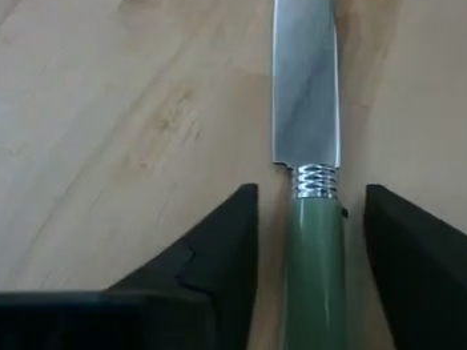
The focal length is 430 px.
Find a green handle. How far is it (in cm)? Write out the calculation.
Position in the image: (315, 301)
Edge pixels: (286, 280), (343, 280)
Apparent size = 343 - 286 = 57 px
Actual size ≈ 1.3 cm
Depth = focal length × actual size / apparent size = 430 × 1.3 / 57 = 9.8 cm
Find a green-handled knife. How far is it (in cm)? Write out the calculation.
Position in the image: (306, 132)
Edge pixels: (273, 126), (338, 123)
Apparent size = √((338 - 273)² + (126 - 123)²) = 65 px
Actual size ≈ 1.8 cm
Depth = focal length × actual size / apparent size = 430 × 1.8 / 65 = 11.9 cm
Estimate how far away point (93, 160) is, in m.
0.12
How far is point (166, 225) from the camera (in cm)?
11.1
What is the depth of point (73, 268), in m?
0.11
